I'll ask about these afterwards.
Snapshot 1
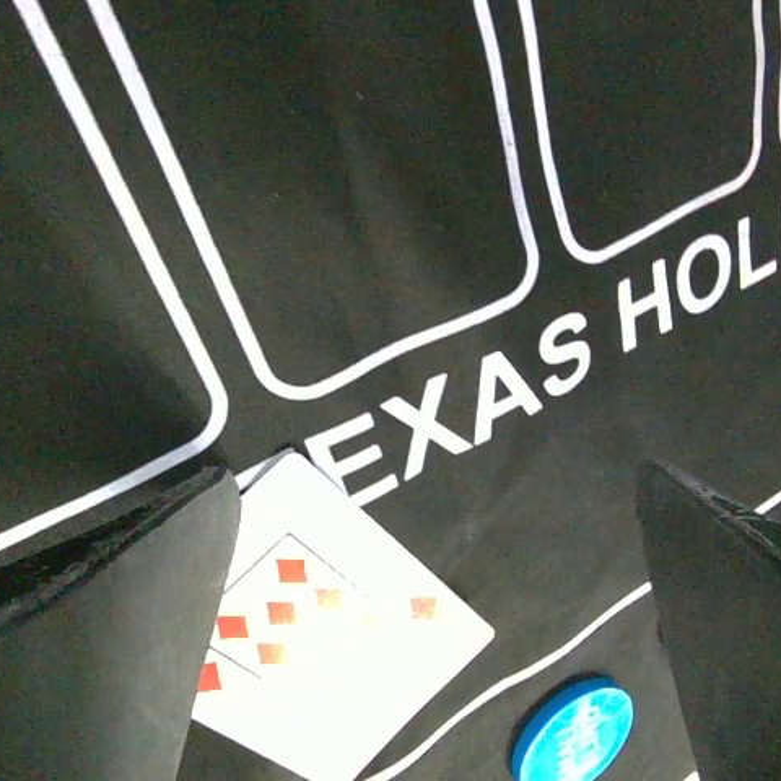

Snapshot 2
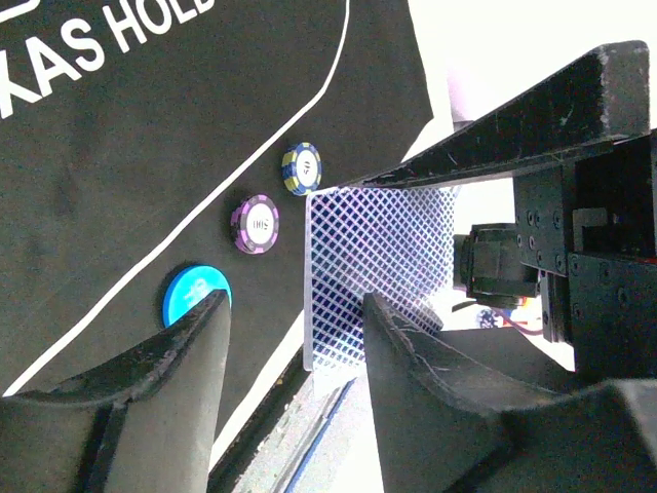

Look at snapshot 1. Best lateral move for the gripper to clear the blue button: left.
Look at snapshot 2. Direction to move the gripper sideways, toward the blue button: left.
